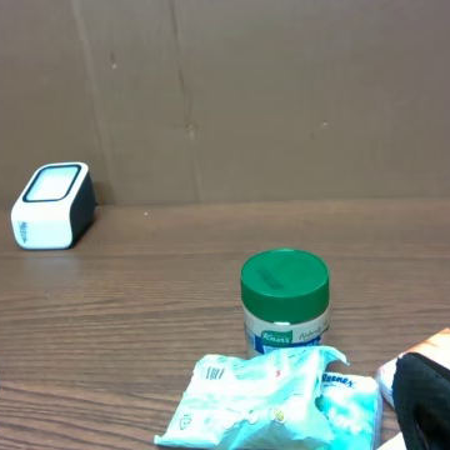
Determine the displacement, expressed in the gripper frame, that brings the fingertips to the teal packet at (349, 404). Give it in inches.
3.7 inches to the right, 5.5 inches down, 4.5 inches forward

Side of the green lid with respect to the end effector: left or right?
right

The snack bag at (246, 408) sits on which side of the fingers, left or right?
right

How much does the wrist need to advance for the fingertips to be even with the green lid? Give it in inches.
~7.3 inches

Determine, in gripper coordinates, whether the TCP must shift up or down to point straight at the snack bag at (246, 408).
down

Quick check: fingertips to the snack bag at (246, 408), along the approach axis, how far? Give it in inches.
~4.5 inches

